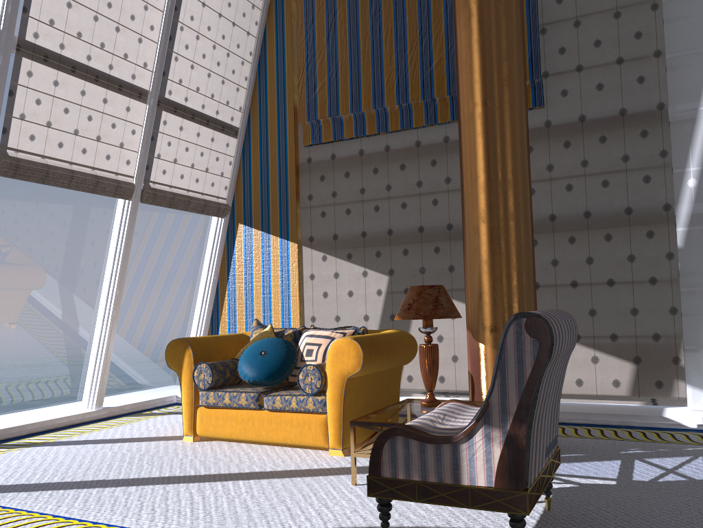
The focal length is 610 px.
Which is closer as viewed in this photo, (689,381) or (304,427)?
(304,427)

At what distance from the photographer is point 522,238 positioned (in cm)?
417

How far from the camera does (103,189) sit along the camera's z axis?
18.6 feet

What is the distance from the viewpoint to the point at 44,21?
4899 mm

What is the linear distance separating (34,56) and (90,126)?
0.74 meters

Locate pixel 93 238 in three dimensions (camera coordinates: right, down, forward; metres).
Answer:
(-12.46, -1.45, 28.01)

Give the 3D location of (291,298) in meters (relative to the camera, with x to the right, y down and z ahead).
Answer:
(-0.83, 0.31, 6.93)

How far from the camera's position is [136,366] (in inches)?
1167

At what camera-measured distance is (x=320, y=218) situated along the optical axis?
6.84 meters

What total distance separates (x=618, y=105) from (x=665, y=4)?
893mm

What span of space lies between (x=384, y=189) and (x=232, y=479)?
3.68 metres

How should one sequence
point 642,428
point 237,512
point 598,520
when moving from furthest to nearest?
point 642,428
point 237,512
point 598,520

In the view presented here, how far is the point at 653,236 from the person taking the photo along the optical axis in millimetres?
5369

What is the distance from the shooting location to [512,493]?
2291mm

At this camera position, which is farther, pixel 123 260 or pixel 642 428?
pixel 123 260

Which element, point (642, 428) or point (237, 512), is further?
point (642, 428)

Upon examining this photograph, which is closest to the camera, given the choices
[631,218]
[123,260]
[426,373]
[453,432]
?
[453,432]

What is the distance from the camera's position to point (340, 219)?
6737 millimetres

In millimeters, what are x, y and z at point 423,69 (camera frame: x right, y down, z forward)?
(605, -2046, 6218)

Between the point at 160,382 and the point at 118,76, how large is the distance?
27343 millimetres

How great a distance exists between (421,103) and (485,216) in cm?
250

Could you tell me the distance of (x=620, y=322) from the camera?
215 inches

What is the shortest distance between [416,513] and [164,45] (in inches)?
198
